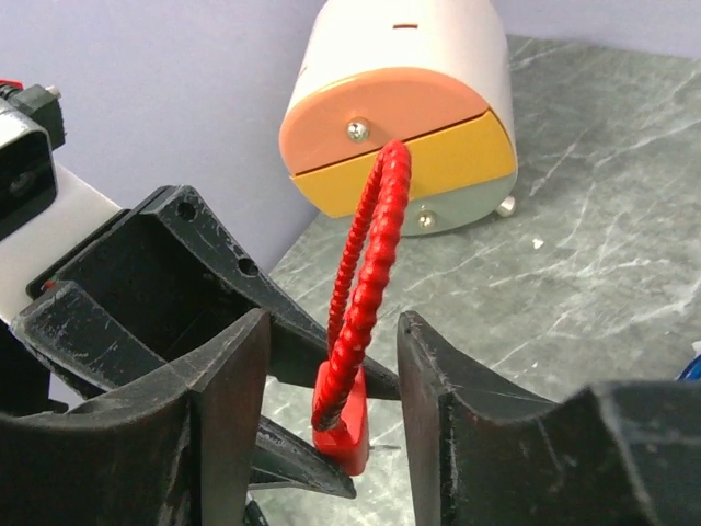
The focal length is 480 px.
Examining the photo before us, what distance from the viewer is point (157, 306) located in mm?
191

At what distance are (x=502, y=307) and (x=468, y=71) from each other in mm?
242

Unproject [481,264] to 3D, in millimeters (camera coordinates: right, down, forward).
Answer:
(150, 2, 544)

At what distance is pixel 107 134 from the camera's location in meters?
0.550

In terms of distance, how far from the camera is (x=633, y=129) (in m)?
0.519

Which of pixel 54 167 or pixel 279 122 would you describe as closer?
pixel 54 167

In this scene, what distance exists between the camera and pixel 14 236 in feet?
0.538

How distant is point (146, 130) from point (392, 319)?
375 millimetres

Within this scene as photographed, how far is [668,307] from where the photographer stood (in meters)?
0.420

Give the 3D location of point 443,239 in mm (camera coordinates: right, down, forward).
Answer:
(115, -29, 589)

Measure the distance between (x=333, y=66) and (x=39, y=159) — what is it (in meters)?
0.320

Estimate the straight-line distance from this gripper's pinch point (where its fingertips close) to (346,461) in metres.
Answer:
0.054

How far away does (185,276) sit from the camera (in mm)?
197

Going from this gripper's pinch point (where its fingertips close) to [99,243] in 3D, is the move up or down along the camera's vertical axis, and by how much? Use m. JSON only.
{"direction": "up", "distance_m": 0.025}

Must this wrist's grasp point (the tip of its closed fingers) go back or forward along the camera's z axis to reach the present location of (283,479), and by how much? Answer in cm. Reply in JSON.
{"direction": "forward", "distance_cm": 2.0}

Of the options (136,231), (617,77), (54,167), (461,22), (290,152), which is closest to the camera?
(54,167)

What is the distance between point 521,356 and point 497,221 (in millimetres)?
166

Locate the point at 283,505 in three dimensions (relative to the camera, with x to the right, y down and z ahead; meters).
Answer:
(-0.076, 0.275, 0.537)

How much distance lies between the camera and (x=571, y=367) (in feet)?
1.448

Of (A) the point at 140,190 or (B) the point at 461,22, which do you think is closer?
(B) the point at 461,22

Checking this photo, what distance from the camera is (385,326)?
0.575 meters

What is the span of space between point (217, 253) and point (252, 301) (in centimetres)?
2.4

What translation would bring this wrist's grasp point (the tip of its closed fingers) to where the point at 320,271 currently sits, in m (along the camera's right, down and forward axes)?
(-0.038, -0.006, 0.531)

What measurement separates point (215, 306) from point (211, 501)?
0.403ft

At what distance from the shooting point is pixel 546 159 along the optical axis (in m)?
0.563

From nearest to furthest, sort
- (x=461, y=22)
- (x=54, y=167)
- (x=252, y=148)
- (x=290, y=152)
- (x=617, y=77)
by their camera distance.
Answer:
1. (x=54, y=167)
2. (x=461, y=22)
3. (x=290, y=152)
4. (x=617, y=77)
5. (x=252, y=148)

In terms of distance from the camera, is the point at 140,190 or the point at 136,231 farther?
the point at 140,190
